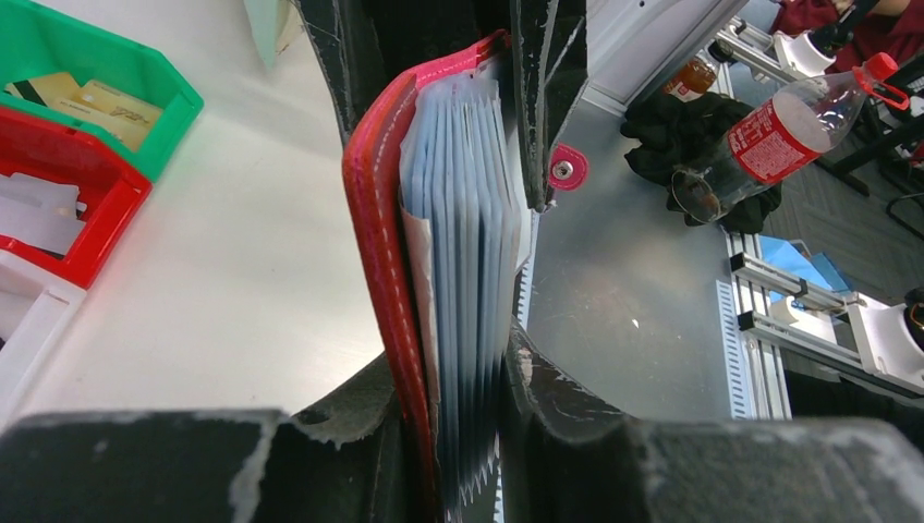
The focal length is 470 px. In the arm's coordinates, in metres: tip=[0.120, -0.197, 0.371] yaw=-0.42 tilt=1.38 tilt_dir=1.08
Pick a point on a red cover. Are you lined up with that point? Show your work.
Red cover: pixel (374, 147)
Going straight down, the gripper lands at: (333, 449)
Error right in the image ≈ -0.040 m (measured in the arm's xy plane; from this camera angle, the point appears right of the landing spot)
Error up in the image ≈ 0.002 m
Image right, in the arm's axes = (cos(yaw), sin(yaw)) = (cos(-0.42), sin(-0.42)) = (0.913, -0.408)
Image up, in the arm's axes = (-sin(yaw), cos(yaw)) = (0.408, 0.913)
Move = error right * image right + error up * image up = -0.040 * (0.913, -0.408) + 0.002 * (0.408, 0.913) = (-0.036, 0.018) m
Target = tip + move = (0.120, -0.197) + (-0.036, 0.018) = (0.084, -0.179) m
Length of the move = sqrt((-0.036)^2 + 0.018^2) = 0.040 m
Lined up (within 0.02 m)? 0.040 >= 0.02, so no
